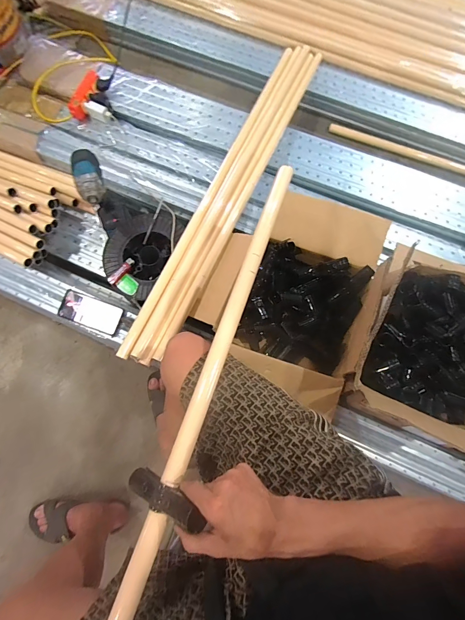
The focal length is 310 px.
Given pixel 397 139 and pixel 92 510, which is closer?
pixel 92 510

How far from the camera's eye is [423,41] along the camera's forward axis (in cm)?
108.0

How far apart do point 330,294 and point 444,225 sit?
19.39 inches

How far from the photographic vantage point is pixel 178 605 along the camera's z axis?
0.412 metres

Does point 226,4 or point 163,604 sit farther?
point 226,4

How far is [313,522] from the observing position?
0.342 meters

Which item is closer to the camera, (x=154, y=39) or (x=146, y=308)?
(x=146, y=308)

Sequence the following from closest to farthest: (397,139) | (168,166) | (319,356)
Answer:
(319,356)
(168,166)
(397,139)

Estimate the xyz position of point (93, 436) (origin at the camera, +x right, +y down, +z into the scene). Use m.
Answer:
(-0.406, 0.370, 0.902)

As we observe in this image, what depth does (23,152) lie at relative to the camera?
92.7cm

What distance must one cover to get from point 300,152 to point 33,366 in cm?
108.2

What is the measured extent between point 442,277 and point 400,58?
891 millimetres

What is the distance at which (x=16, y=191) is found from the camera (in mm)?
859

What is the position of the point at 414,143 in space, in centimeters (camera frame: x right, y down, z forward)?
(64.6, -59.3, 109.4)

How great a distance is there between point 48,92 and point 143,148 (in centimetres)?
41.6

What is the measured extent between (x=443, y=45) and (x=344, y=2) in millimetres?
387

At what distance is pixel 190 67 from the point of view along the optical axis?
113.7 cm

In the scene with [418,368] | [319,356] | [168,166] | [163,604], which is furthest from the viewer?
[168,166]

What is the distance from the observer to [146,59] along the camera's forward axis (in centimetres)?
114.5

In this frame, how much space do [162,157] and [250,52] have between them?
0.522m

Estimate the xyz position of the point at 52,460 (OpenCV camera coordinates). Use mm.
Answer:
(-522, 436, 891)

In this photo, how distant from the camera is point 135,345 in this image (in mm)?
693

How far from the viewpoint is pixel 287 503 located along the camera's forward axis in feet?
1.170
